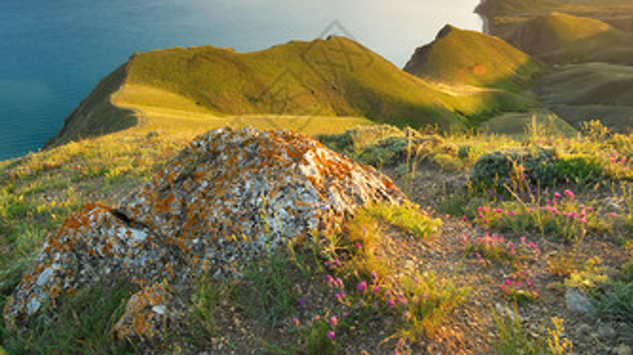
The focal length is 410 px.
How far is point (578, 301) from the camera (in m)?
3.80
